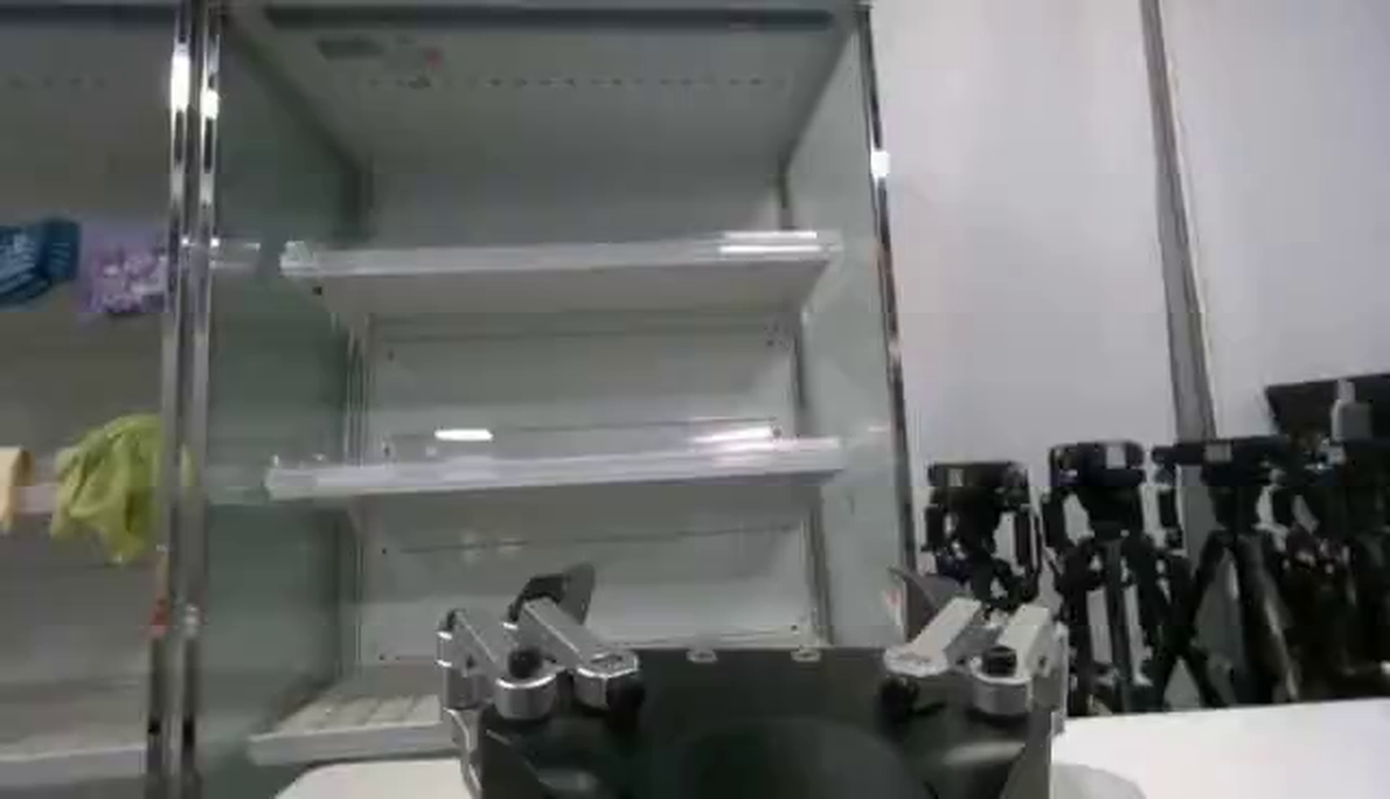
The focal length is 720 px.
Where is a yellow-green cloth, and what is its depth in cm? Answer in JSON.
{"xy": [109, 467], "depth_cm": 101.5}
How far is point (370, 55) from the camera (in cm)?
116.5
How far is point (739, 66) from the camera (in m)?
1.255
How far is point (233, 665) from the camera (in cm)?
102.0
